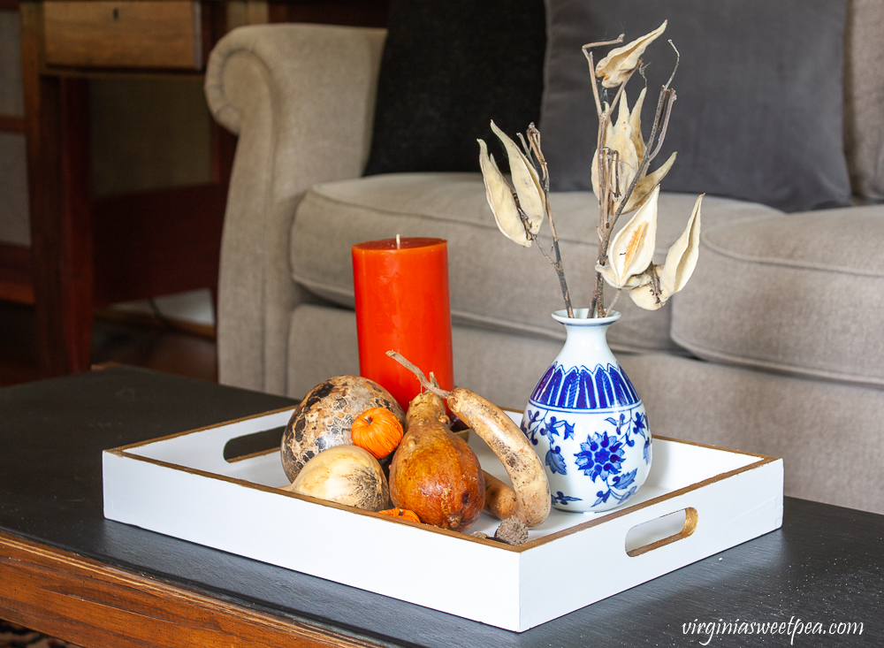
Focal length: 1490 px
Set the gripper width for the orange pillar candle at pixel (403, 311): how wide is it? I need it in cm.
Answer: 8.0 cm or so.
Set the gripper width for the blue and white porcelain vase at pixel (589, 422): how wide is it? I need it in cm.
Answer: 9.5 cm or so.
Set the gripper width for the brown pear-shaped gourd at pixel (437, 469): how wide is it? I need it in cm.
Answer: 6.4 cm or so.
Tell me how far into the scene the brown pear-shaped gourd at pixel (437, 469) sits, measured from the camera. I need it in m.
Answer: About 1.069 m.
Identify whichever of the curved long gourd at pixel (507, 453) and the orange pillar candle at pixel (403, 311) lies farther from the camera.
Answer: The orange pillar candle lies farther out.
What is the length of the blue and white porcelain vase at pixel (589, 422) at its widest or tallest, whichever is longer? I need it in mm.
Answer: Best guess, 153 mm.
